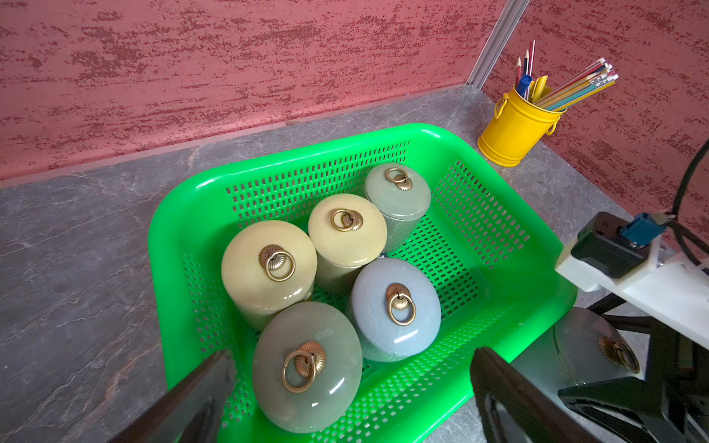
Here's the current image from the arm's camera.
(1) Along the direction of approach, how far does the grey-green canister at column 306, row 367 lie ahead of the tips? Roughly is fine.
Solution: 5cm along the approach axis.
(2) Along the direction of approach, how far does the bright green basket at column 291, row 153 lie ahead of the tips? Roughly is fine.
Solution: 22cm along the approach axis.
(3) If the end effector should aim straight at the grey-green canister at column 306, row 367, what in-plane move is needed? Roughly is fine.
Solution: Go 3cm to the left and 7cm down.
(4) Horizontal and vertical move so the jaws point at the bright green basket at column 291, row 153? Roughly is fine.
Solution: Move 7cm to the left and 2cm up to align with the bright green basket at column 291, row 153.
